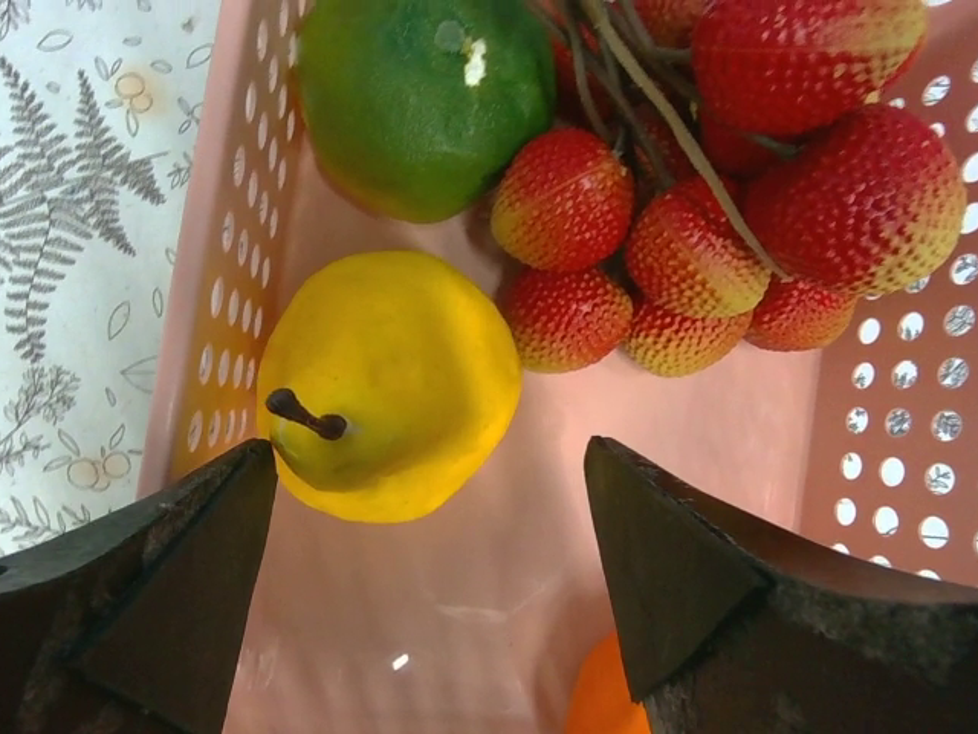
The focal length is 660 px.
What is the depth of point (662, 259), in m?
0.163
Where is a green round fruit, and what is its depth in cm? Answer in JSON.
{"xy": [420, 92], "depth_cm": 16.5}
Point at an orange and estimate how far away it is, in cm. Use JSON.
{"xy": [612, 696], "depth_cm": 18.2}
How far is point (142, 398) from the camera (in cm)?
21.0
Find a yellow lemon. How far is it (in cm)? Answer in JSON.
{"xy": [396, 383], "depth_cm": 14.4}
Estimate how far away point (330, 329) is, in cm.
15.2
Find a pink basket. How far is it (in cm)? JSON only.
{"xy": [909, 444], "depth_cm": 19.5}
